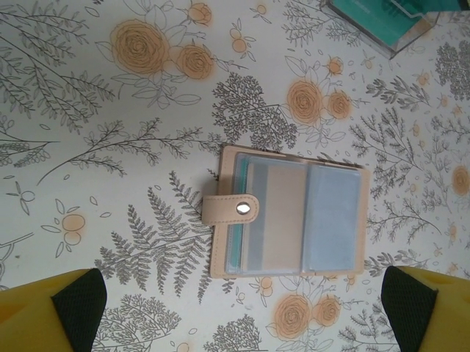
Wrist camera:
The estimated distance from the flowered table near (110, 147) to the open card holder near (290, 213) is 149 mm.
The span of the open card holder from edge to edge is 104 mm.
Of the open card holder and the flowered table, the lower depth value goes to the flowered table.
